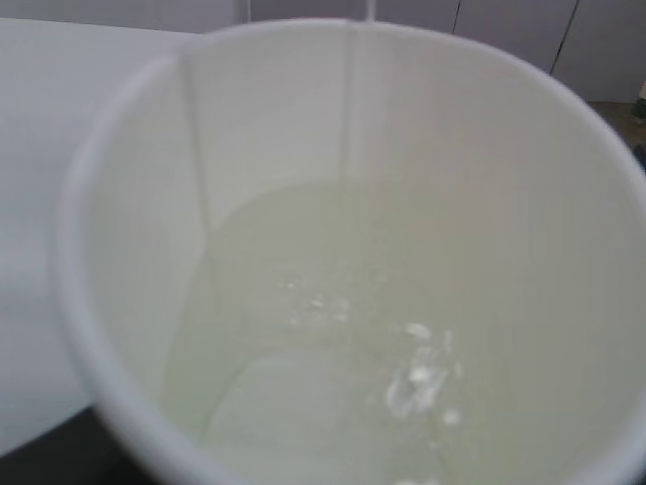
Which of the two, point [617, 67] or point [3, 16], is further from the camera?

Point [617, 67]

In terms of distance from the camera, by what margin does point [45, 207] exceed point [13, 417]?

0.095 m

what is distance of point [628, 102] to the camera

1.790 m

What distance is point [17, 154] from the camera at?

0.327 m

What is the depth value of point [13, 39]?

0.457 m

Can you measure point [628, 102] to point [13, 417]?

2.067 m

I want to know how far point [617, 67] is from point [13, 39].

1.818 m

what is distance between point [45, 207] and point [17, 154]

0.065 m

